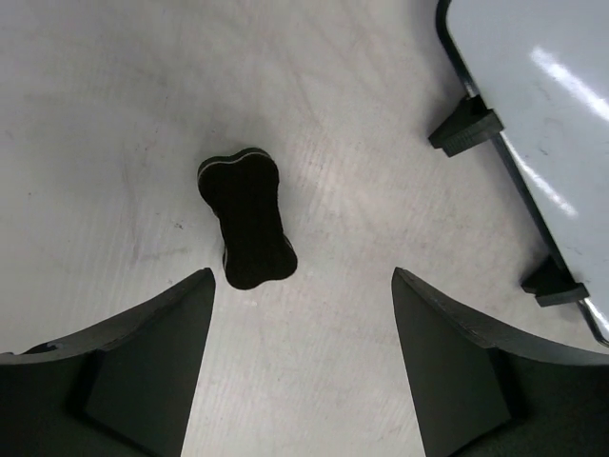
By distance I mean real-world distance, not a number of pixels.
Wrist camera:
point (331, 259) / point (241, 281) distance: 60mm.
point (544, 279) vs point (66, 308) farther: Point (544, 279).
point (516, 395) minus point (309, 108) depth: -132mm.
